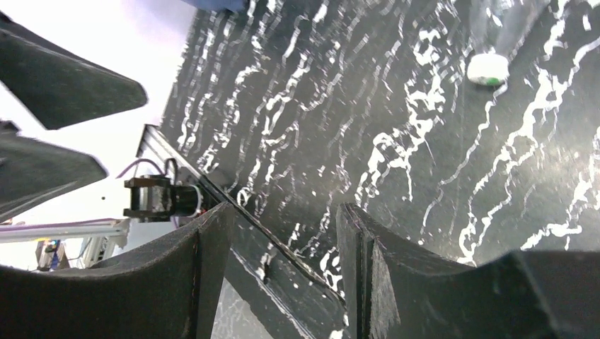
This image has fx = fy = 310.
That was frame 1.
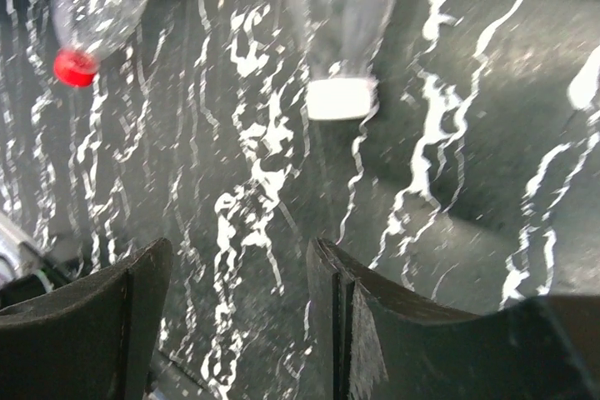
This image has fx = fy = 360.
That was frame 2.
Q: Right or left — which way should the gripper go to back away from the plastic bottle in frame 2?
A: right
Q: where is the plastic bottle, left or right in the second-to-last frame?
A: right
